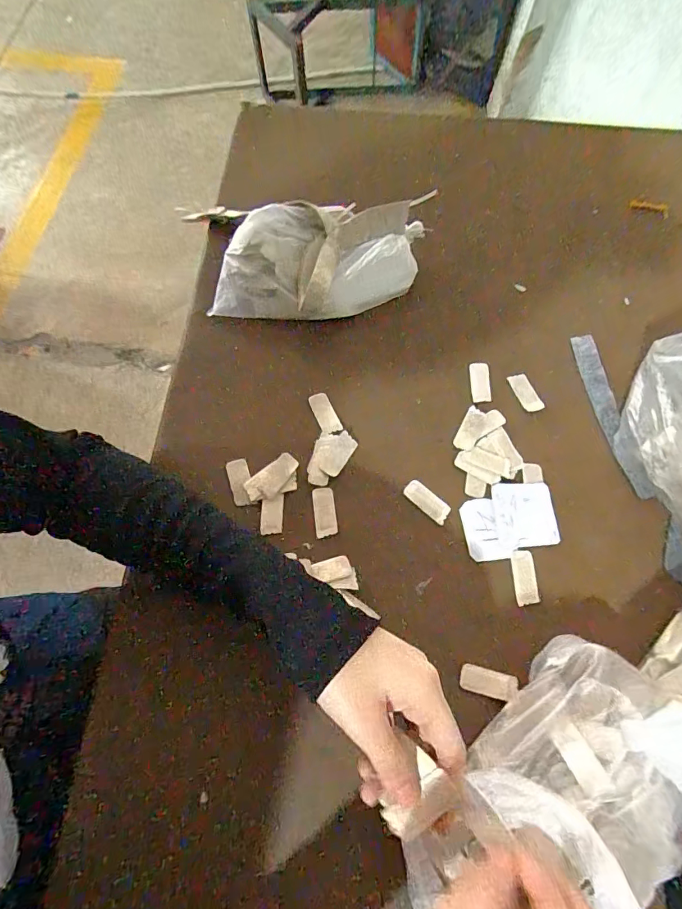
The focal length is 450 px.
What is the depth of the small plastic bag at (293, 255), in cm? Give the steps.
Edges: (179, 212), (436, 192)
Real size: about 25.7 cm
Apparent size = sqrt((436 - 179)^2 + (212 - 192)^2) = 258 px
Depth = focal length * real size / apparent size = 450 * 25.7 / 258 = 44.8 cm
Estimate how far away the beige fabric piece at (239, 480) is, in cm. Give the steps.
Edges: (234, 460), (246, 506)
Real size: about 4.1 cm
Apparent size = sqrt((246 - 234)^2 + (506 - 460)^2) = 48 px
Depth = focal length * real size / apparent size = 450 * 4.1 / 48 = 38.4 cm
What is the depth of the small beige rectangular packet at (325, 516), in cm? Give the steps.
Edges: (321, 488), (327, 537)
Real size: about 4.2 cm
Apparent size = sqrt((327 - 321)^2 + (537 - 488)^2) = 49 px
Depth = focal length * real size / apparent size = 450 * 4.2 / 49 = 38.6 cm
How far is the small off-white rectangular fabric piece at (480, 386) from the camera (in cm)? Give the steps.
Edges: (478, 362), (482, 403)
Real size: about 3.9 cm
Apparent size = sqrt((482 - 478)^2 + (403 - 362)^2) = 41 px
Depth = focal length * real size / apparent size = 450 * 3.9 / 41 = 42.8 cm
